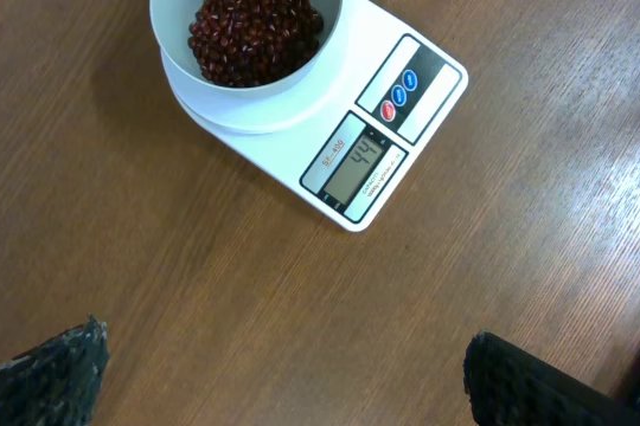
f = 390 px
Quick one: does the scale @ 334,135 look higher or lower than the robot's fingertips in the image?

higher

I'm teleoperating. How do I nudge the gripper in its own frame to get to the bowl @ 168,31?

8.1 centimetres left, 7.0 centimetres up and 20.7 centimetres forward

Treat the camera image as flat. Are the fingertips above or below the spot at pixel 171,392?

above

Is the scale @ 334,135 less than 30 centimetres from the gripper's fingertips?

yes

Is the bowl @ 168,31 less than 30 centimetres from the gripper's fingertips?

yes

